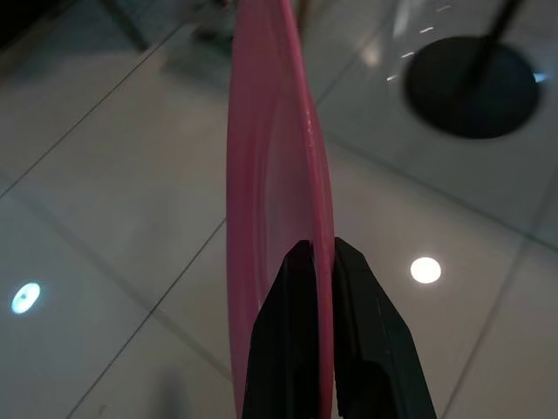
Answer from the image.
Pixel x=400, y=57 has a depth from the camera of 101.3 cm.
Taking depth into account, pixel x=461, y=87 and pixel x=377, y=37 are 29.9 cm apart.
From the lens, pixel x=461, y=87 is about 91.3 cm away.
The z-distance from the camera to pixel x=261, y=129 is 16.0 cm.
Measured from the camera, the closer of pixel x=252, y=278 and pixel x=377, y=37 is pixel x=252, y=278.
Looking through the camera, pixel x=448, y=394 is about 67.7 cm away.
